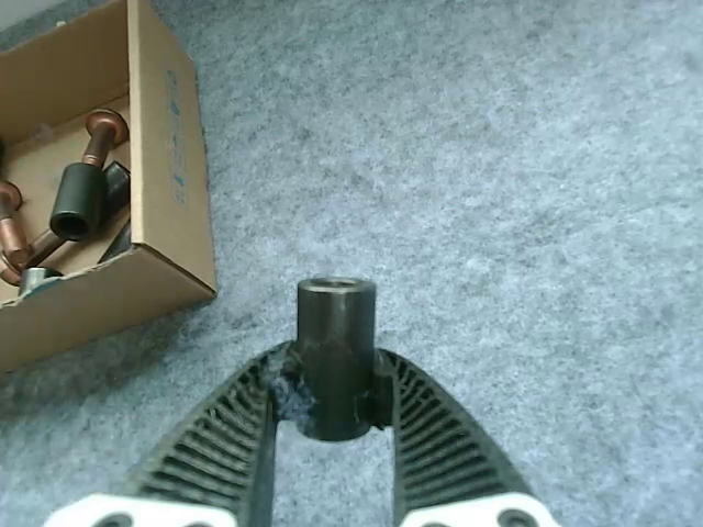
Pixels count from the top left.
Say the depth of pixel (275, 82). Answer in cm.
26

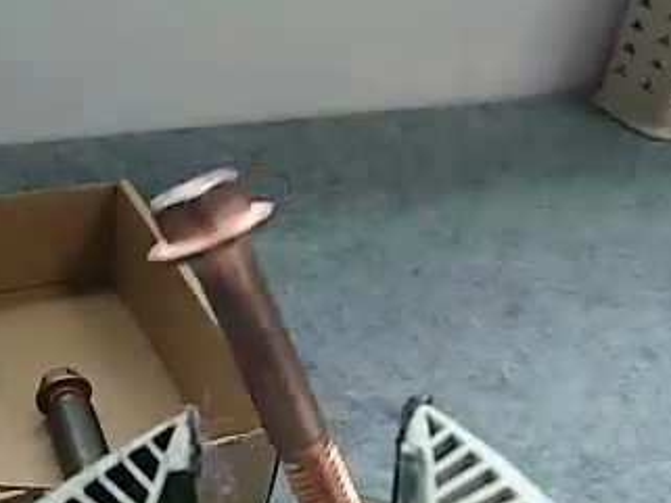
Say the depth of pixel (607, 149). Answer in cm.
64

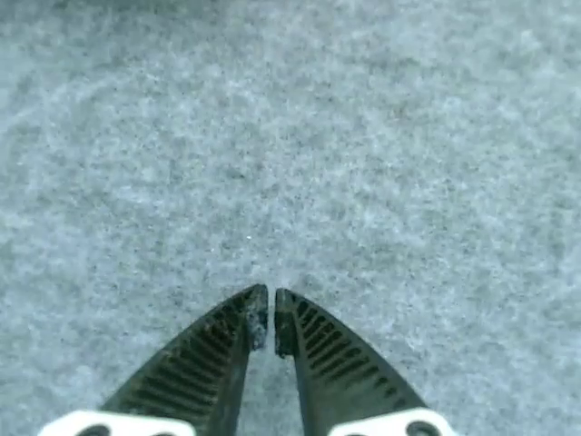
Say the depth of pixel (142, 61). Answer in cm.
15

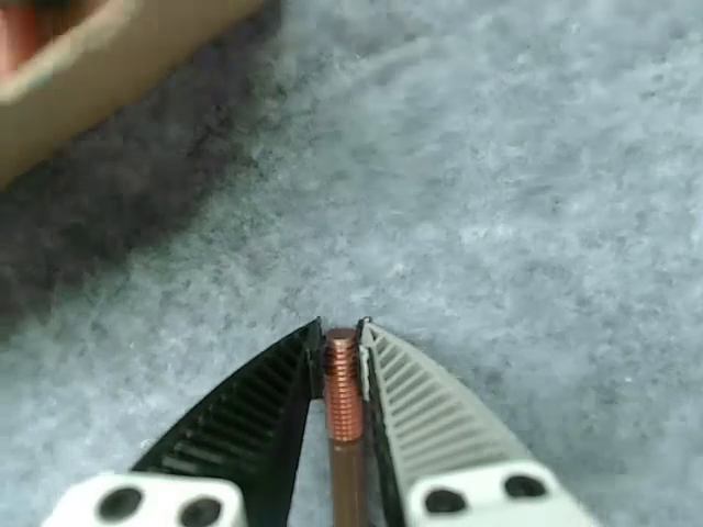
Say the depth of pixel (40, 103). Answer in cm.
6

